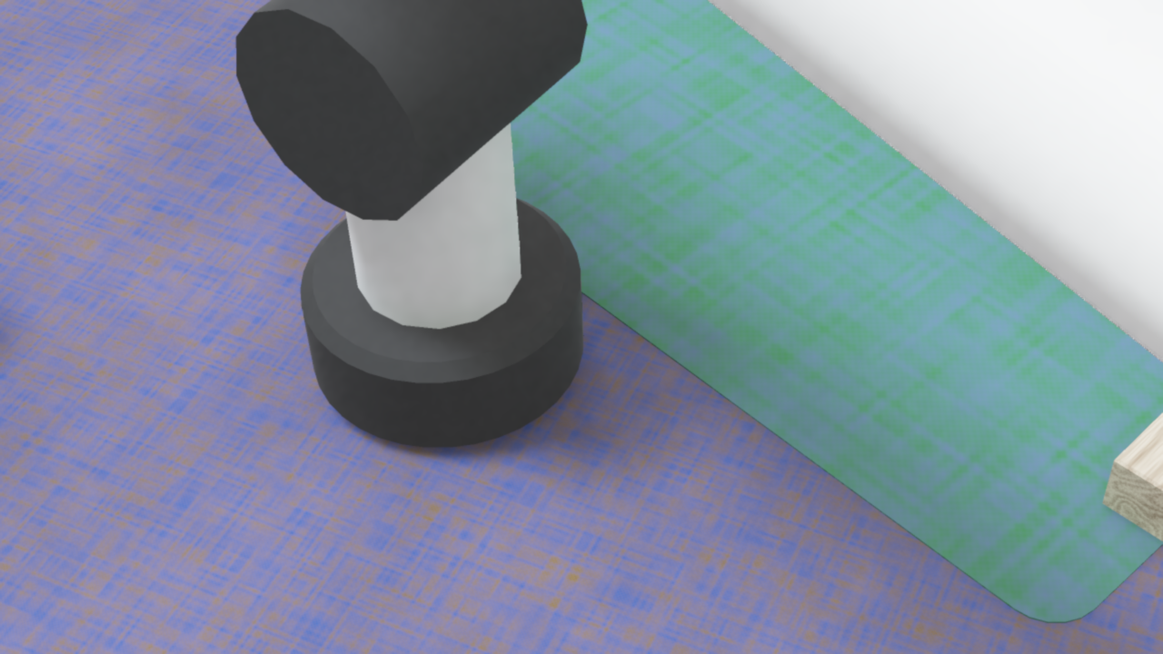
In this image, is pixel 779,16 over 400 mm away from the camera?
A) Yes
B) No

B) No

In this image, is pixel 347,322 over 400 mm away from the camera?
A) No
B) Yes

B) Yes

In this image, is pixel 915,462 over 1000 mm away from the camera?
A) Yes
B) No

B) No

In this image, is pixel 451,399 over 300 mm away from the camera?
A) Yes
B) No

A) Yes

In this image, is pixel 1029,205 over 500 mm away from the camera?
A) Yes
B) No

B) No

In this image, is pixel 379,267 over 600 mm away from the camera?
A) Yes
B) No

B) No

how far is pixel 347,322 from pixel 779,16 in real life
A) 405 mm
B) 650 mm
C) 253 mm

C) 253 mm

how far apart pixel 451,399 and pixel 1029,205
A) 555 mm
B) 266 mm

B) 266 mm

